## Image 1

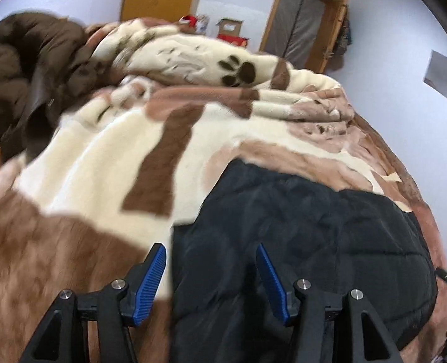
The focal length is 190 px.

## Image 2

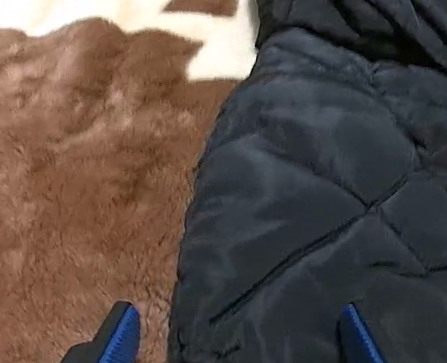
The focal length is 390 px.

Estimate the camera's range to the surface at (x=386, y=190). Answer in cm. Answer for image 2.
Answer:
Approximately 14.1cm.
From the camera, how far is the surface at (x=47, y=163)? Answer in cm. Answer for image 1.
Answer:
Its depth is about 21.1cm.
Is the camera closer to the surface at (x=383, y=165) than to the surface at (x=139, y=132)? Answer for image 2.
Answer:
yes
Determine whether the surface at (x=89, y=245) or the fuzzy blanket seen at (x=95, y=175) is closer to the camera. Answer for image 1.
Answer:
The surface at (x=89, y=245) is closer.
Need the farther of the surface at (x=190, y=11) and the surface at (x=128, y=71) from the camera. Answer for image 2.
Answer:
Farther: the surface at (x=190, y=11)
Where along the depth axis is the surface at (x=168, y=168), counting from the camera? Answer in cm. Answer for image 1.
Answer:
Roughly 29.0cm from the viewpoint.
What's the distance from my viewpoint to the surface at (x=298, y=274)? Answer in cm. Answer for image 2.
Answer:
Approximately 10.8cm.
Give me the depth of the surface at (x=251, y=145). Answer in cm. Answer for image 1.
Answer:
About 39.3cm from the camera.
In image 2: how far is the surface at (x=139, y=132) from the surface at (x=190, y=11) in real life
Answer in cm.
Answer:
I get 17.0cm.
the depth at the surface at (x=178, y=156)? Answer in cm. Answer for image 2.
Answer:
Its depth is about 20.8cm.
